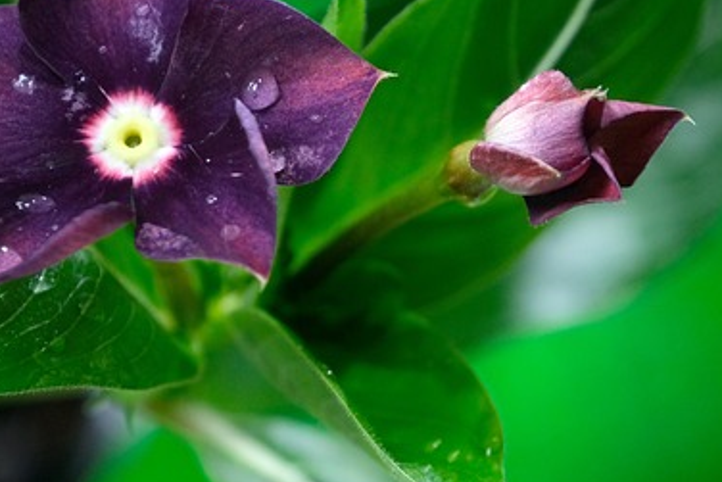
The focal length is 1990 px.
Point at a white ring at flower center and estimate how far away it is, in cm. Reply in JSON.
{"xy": [133, 137], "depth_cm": 17.5}
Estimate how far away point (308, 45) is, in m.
0.168
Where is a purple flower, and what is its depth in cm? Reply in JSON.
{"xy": [129, 110], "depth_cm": 17.8}
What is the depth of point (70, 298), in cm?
18.5
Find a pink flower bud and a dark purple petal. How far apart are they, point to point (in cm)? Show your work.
Pink flower bud: pixel (569, 144), depth ≈ 16.9 cm
Dark purple petal: pixel (267, 79), depth ≈ 17.0 cm
Offset across the image ≈ 2.6 cm
Depth offset = 17.0 - 16.9 = 0.1 cm
Distance = sqrt(offset across the image^2 + depth offset^2) = sqrt(2.6^2 + 0.1^2) = 2.6 cm
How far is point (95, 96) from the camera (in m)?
0.178
